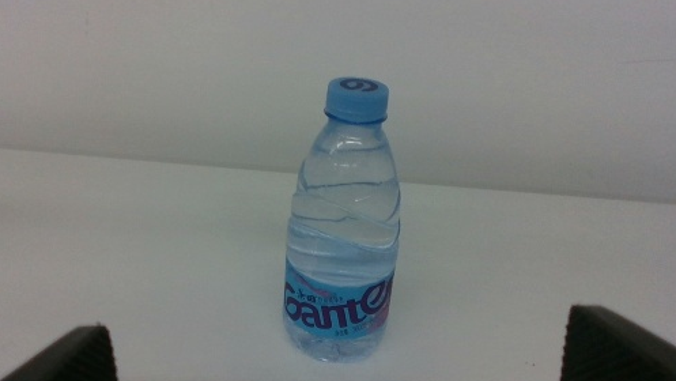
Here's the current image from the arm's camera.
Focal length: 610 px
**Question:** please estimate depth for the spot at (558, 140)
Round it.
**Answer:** Roughly 64 cm.

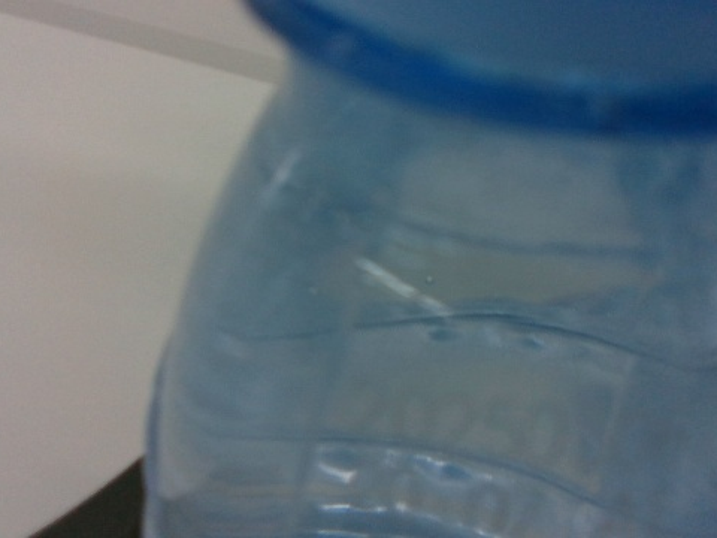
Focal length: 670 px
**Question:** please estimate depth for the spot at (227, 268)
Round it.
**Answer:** Roughly 24 cm.

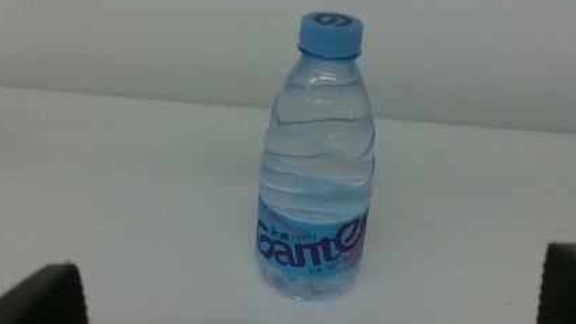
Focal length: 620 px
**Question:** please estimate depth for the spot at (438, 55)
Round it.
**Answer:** Roughly 61 cm.

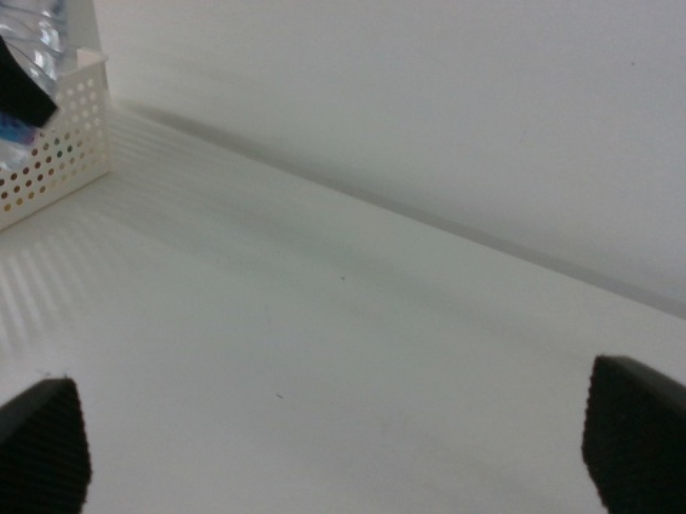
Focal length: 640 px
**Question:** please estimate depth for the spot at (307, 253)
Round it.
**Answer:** Roughly 70 cm.

